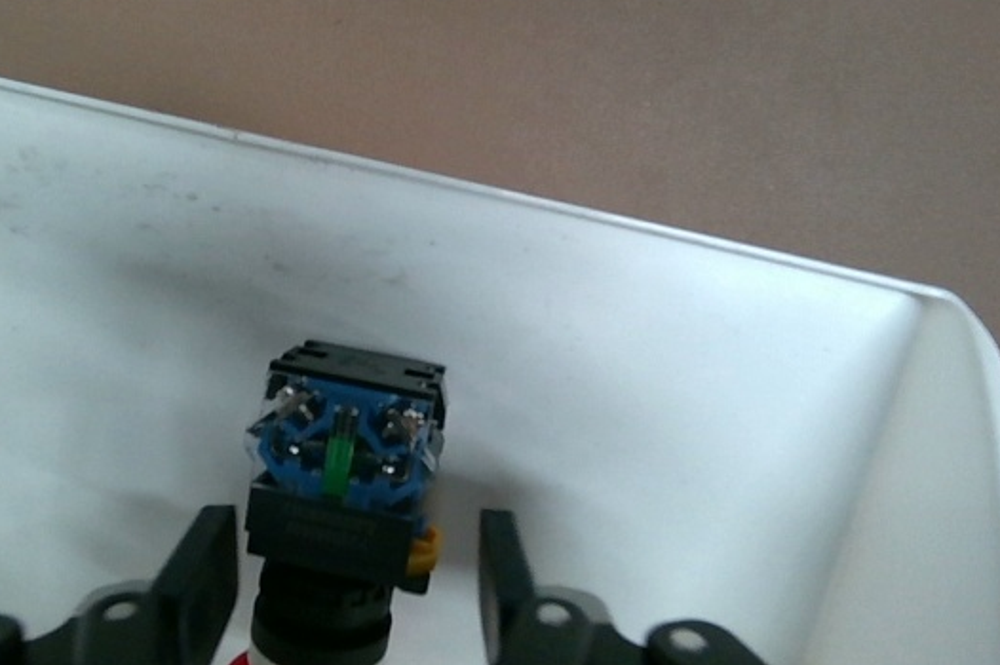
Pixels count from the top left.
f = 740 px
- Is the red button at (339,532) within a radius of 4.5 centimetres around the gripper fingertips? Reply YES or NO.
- YES.
